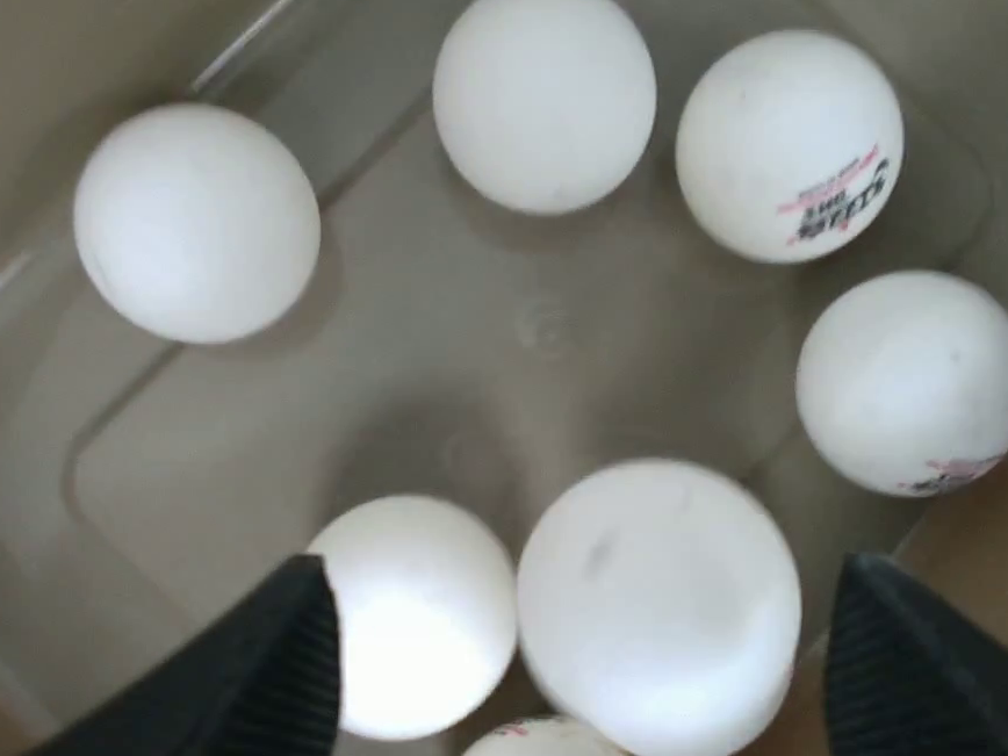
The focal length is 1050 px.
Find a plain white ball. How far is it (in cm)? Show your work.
Location: (660, 590)
Edges: (519, 612), (800, 612)
Size in the image = 800 - 519 = 281 px
Real size ≈ 4.9 cm
Depth = focal length · real size / size in the image = 1050 · 4.9 / 281 = 18.3 cm
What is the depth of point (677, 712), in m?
0.175
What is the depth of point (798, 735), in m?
0.208
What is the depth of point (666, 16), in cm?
22.0
